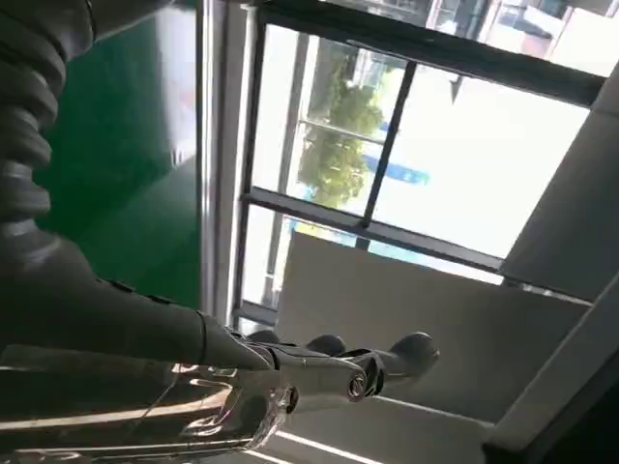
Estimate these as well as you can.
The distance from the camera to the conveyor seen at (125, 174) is 2.5 feet.
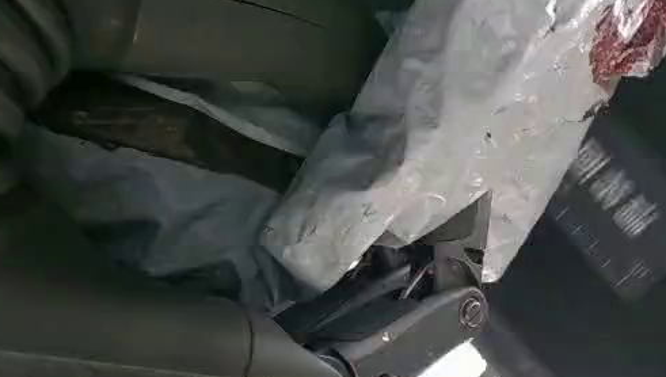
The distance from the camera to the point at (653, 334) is 0.7 feet.
